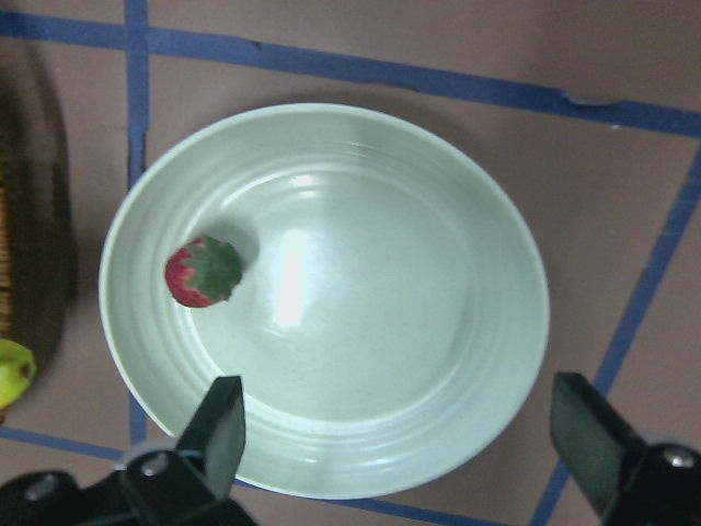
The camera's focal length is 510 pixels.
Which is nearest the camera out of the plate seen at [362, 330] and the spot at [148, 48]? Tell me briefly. the spot at [148, 48]
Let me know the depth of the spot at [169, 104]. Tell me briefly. It's 220 millimeters away.
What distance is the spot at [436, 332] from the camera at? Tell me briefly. Somewhere near 244 millimeters.
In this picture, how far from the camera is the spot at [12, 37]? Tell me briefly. Approximately 215 millimeters.
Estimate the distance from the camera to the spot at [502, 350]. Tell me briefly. It's 234 millimeters away.
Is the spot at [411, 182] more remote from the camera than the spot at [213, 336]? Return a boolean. False
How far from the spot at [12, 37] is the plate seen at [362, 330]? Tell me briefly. Around 198 millimeters, point to point.
